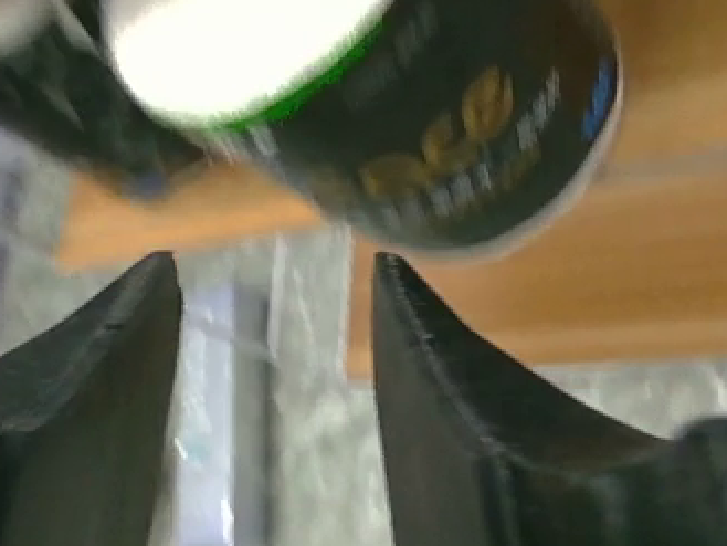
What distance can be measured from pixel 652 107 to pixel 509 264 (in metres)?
0.28

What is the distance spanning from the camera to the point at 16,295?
2.538 feet

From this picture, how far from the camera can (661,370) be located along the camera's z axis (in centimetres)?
46.9

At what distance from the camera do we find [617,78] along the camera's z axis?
0.23 meters

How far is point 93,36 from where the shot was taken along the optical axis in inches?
10.20

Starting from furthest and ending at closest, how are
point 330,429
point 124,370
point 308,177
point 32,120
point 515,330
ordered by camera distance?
point 330,429
point 515,330
point 32,120
point 308,177
point 124,370

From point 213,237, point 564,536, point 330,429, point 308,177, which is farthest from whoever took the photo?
point 330,429

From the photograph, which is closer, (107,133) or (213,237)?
(107,133)

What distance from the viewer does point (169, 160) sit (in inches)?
12.25

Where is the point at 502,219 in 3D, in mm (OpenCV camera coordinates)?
(32, -13, 207)

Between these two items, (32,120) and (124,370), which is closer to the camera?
(124,370)

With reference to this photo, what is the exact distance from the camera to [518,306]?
0.51 m

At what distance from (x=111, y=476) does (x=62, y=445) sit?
0.069 feet

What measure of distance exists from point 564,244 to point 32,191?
538mm

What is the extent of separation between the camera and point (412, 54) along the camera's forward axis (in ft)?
0.56

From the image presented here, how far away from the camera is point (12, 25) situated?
0.24 meters

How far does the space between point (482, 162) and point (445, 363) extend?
0.341ft

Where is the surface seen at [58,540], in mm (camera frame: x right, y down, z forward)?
(-28, 24, 81)

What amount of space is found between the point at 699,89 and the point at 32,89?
7.75 inches

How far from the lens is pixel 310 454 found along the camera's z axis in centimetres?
56.2

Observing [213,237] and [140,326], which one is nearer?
[140,326]

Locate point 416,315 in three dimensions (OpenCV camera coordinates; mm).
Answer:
(7, 5, 112)

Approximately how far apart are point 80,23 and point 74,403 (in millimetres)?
200
